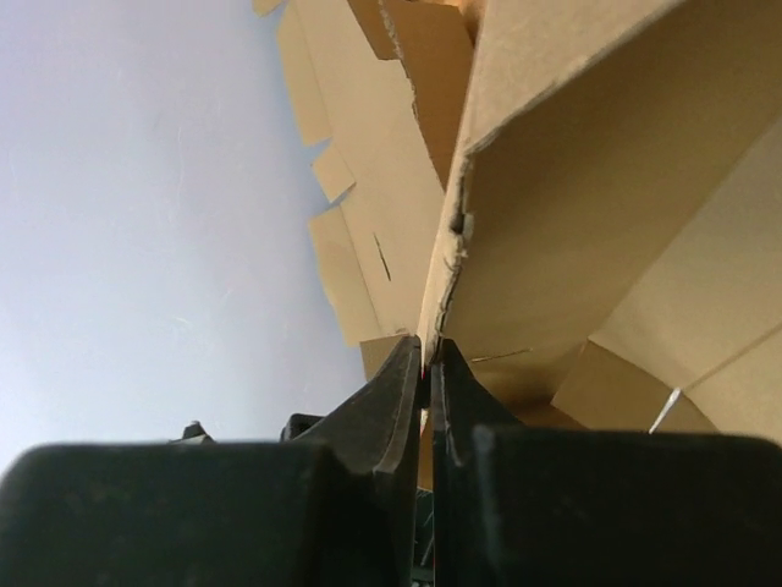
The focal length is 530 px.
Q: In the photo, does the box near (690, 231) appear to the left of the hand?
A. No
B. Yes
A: A.
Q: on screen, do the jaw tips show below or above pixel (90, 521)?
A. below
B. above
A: B.
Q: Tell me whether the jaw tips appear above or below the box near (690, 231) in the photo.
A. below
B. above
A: A.
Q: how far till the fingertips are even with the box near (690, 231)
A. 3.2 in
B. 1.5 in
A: A.
